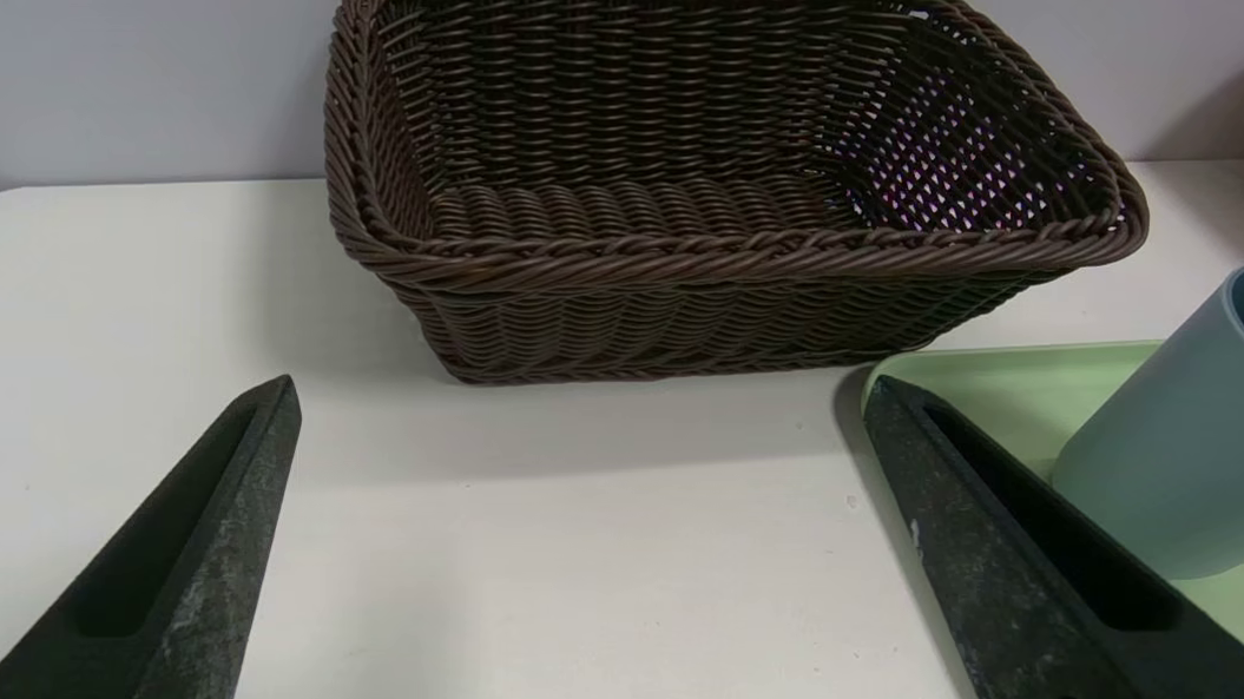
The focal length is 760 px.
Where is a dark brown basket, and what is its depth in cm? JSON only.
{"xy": [710, 178], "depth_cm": 41.5}
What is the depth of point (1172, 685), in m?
0.066
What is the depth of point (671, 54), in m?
0.368
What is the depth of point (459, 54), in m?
0.358
